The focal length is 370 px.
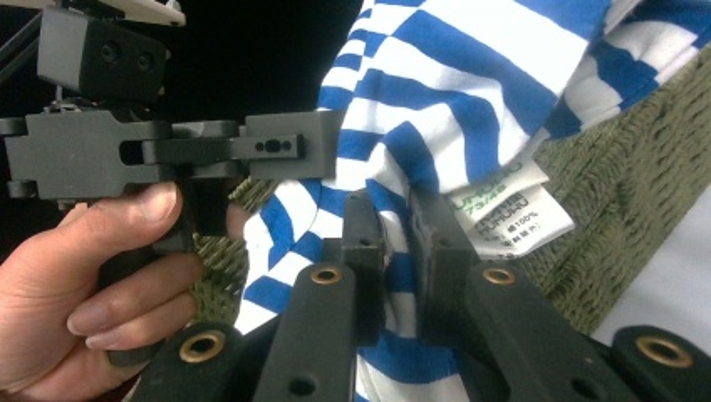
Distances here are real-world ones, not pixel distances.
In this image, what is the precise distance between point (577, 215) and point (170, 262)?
0.181m

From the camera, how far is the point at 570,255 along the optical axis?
174 millimetres

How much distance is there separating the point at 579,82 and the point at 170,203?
0.130m

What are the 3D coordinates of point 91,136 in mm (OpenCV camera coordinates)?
(-86, -21, 119)

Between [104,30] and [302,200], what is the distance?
111 millimetres

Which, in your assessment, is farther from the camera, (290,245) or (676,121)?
(676,121)

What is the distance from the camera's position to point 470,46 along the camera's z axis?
0.087 meters

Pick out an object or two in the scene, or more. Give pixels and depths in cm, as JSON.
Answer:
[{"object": "white care labels", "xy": [512, 205], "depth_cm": 10.1}]

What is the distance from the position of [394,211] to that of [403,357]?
0.035 meters

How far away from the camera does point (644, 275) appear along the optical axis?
23.1 cm

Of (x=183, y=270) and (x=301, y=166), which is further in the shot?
(x=183, y=270)

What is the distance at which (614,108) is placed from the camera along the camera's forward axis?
9.7 cm

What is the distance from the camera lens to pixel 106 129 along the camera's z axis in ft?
0.385

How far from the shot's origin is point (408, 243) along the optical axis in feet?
0.301

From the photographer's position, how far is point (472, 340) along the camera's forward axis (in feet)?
0.225

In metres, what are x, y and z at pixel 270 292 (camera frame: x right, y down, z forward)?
(-0.029, 0.032, 0.126)

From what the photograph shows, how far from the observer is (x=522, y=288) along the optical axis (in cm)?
6.4

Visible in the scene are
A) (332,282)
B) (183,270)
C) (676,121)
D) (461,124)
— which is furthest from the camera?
(676,121)
